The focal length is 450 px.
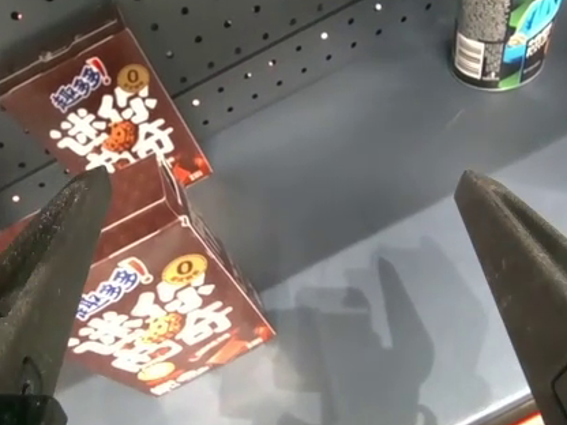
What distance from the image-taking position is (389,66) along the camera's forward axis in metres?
0.404

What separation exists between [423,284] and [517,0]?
0.618 feet

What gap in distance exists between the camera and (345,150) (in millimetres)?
366

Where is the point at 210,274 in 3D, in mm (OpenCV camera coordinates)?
(-33, 28, 206)

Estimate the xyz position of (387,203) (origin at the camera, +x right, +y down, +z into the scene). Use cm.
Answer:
(7.4, -0.7, 33.2)

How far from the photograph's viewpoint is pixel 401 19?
40.4 cm

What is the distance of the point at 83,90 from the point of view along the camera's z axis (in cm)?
27.6

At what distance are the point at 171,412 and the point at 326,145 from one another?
0.748ft

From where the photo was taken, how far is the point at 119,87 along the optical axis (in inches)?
11.27

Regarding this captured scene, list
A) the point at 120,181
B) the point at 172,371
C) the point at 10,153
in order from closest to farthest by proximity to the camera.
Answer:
the point at 120,181
the point at 172,371
the point at 10,153

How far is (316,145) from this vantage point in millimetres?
375

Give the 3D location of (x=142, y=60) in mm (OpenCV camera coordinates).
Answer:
(-89, -97, 281)

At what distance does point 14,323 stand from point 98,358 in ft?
0.519

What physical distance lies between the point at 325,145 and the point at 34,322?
0.312 m

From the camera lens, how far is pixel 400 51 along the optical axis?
411 millimetres

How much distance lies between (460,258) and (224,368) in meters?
0.166

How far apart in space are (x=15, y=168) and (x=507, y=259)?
0.361 m

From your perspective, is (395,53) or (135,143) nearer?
(135,143)

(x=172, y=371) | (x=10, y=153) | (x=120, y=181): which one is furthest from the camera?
(x=10, y=153)

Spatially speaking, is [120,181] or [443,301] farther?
[443,301]

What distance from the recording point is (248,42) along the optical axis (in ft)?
1.181

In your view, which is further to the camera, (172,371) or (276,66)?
(276,66)

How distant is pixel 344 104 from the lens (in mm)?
392
